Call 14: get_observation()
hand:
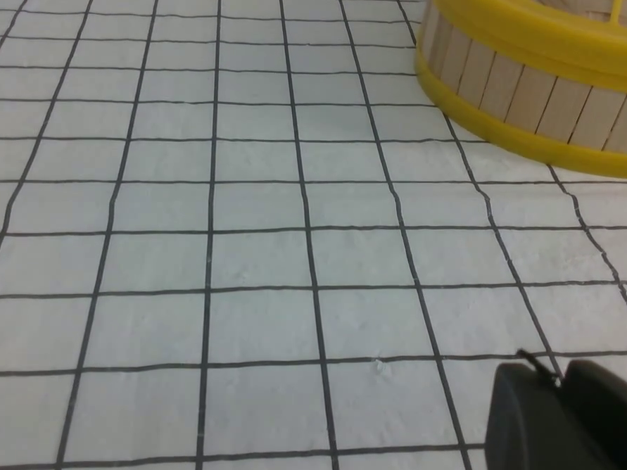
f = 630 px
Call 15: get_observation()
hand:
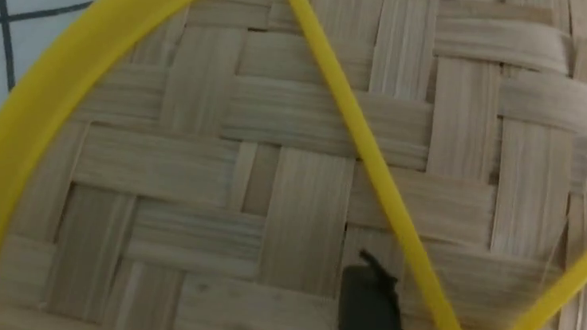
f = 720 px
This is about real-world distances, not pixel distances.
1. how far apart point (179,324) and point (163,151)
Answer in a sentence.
The segment joining point (179,324) and point (163,151) has a length of 34 millimeters.
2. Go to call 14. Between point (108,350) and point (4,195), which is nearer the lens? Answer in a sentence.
In the depth comparison of point (4,195) and point (108,350), the closer one is point (108,350).
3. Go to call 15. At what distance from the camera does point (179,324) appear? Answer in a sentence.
The scene depth at point (179,324) is 137 millimeters.
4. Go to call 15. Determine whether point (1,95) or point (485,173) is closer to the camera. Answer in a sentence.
Of point (1,95) and point (485,173), nearest the camera position is point (485,173).
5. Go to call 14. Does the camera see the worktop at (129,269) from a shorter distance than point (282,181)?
yes
